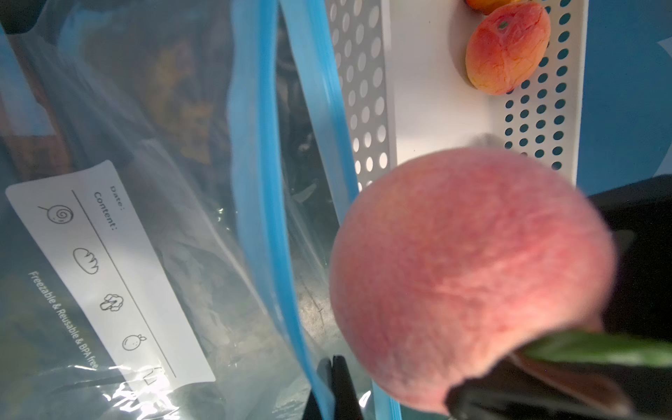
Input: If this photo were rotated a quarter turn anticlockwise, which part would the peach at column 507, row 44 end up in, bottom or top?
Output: top
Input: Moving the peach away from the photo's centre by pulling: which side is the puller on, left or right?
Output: right
